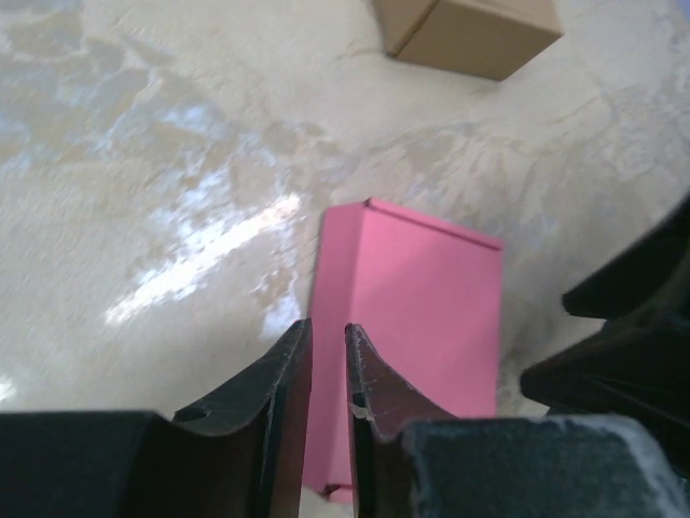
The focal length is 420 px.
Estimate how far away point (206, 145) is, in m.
0.20
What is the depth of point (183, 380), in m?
0.17
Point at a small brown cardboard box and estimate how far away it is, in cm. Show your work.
Position in the image: (485, 38)
Edge pixels: (384, 39), (556, 39)
Apparent size = 556 - 384 = 172 px
Actual size ≈ 10.5 cm
Distance = focal length · actual size / apparent size = 420 · 10.5 / 172 = 25.6 cm
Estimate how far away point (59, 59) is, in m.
0.18
